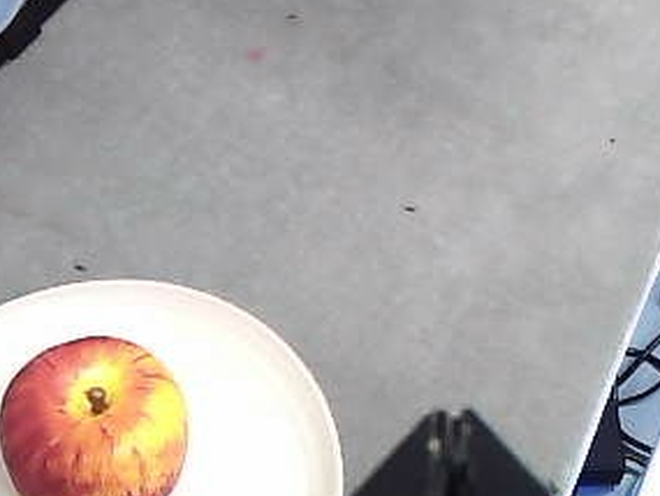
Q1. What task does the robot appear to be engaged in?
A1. Possibly picking or placing fruit; the exact task is unclear.

Q2. Is the point at (330, 425) farther from the camera than the point at (318, 151), or is it the other way around?
A2. the point at (318, 151)

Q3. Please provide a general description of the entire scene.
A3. A red and yellow apple rests on a white plate at the lower left of a grey surface marked with a few small dark specks. The dark tips of a gripper are visible at the bottom edge. Black cables can be seen beyond the edge of the surface on the right.

Q4. Determine whether the point at (223, 483) is positioned farther from the camera than the point at (61, 186). Write 1 for yes and 0 for no.
A4. 0

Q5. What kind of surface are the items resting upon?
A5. A flat grey tabletop.

